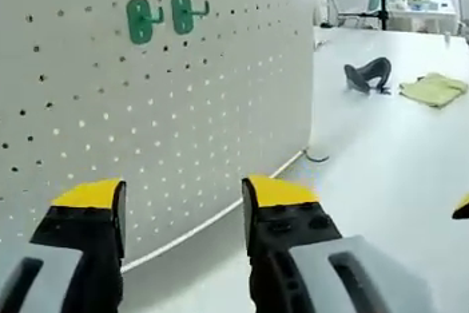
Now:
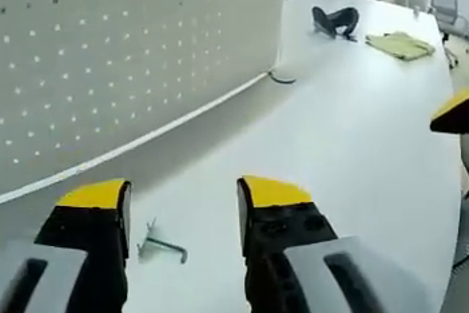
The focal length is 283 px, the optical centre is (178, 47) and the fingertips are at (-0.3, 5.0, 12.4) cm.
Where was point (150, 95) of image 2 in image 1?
[184, 190]
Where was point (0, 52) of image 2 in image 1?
[26, 151]
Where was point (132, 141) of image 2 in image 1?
[172, 238]
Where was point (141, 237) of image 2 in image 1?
out of view
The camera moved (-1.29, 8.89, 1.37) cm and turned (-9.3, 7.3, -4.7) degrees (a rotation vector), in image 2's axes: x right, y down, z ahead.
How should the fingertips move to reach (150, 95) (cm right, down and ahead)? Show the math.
In image 1: (184, 190)
Lens distortion: too large to triangulate
Depth ≈ 35.3 cm
Right of the camera = (x - centre x) * depth / focal length = (150 - 178) * 35.3 / 283 = -3.5 cm
Down from the camera = (y - centre y) * depth / focal length = (95 - 47) * 35.3 / 283 = 6.0 cm
Offset = (right, down, depth) - fingertips = (-3.5, 6.0, 35.3) - (-0.3, 5.0, 12.4) = (-3.2, 1.0, 22.9) cm
Is that point where the fingertips would close? no
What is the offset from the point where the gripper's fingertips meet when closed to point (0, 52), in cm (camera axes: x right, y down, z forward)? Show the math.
In image 1: (26, 151)
Lens distortion: too large to triangulate
Depth ≈ 21.6 cm
Right of the camera ≈ -15.9 cm
Down from the camera ≈ 0.4 cm
Offset = (right, down, depth) - fingertips = (-15.9, 0.4, 21.6) - (-0.3, 5.0, 12.4) = (-15.6, -4.6, 9.2) cm
Is that point where the fingertips would close? no
